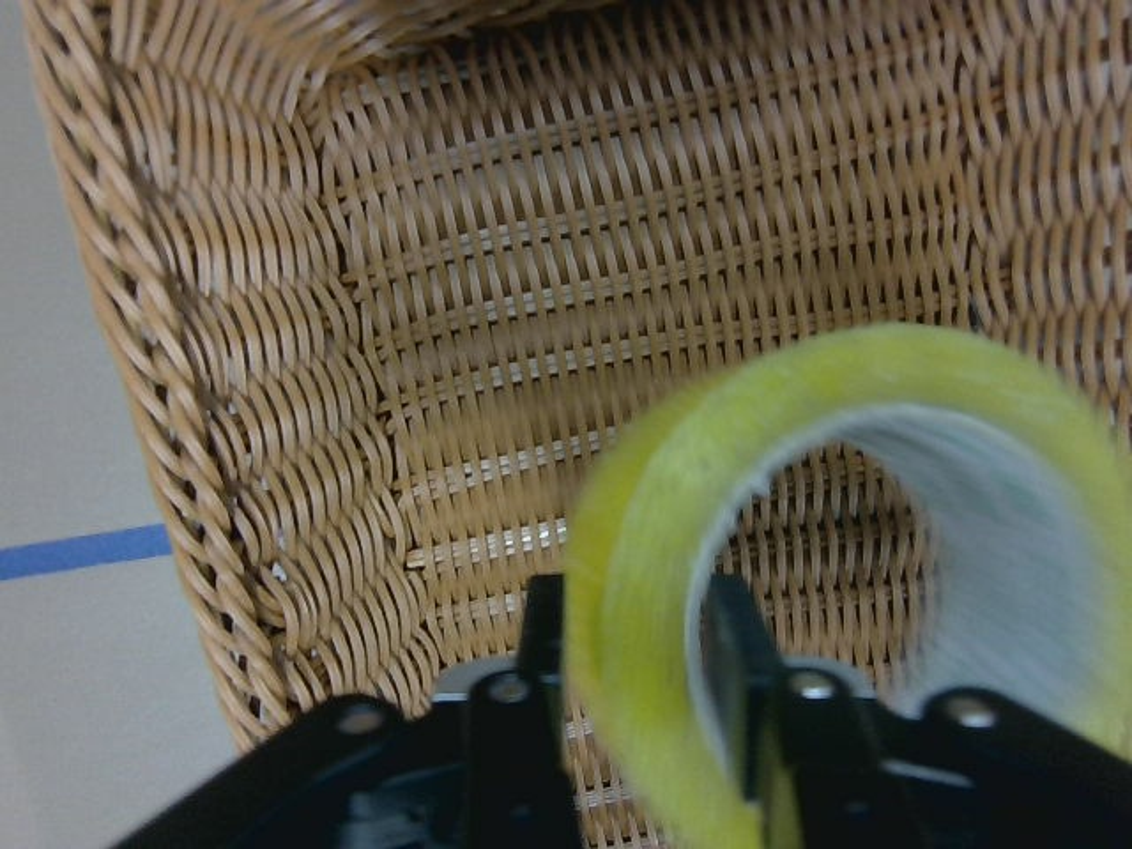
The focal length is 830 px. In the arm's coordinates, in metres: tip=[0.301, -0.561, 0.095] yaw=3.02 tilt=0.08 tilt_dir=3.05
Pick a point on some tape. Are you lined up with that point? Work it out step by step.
Tape: pixel (1016, 469)
Where the gripper would land: (639, 622)
Offset right in the picture ≈ 0.074 m
Offset up in the picture ≈ 0.027 m
Picture right, in the arm's axes = (cos(yaw), sin(yaw)) = (cos(3.02), sin(3.02)) = (-0.993, 0.121)
Picture up, in the arm's axes = (-sin(yaw), cos(yaw)) = (-0.121, -0.993)
Move = offset right × picture right + offset up × picture up = 0.074 × (-0.993, 0.121) + 0.027 × (-0.121, -0.993) = (-0.077, -0.018) m
Target = tip + move = (0.301, -0.561) + (-0.077, -0.018) = (0.224, -0.579) m
Length of the move = √((-0.077)² + (-0.018)²) = 0.079 m
Lined up (within 0.02 m)? 0.079 ≥ 0.02, so no
